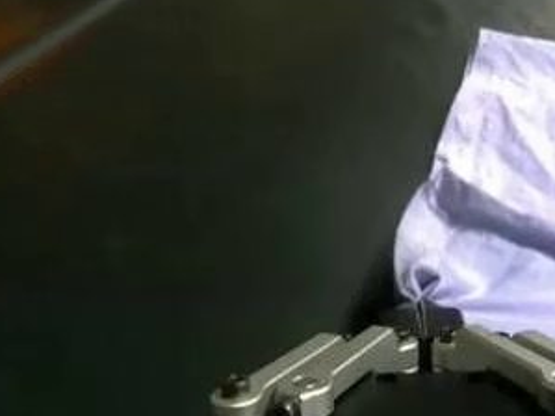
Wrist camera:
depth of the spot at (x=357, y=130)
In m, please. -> Around 0.367 m.
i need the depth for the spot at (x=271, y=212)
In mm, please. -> It's 322 mm away.
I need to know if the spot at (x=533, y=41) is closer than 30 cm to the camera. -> No
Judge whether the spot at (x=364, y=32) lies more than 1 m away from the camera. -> No
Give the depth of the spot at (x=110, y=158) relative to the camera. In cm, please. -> 36.7 cm, roughly.
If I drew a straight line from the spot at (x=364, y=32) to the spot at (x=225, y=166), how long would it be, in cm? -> Close to 18.1 cm.
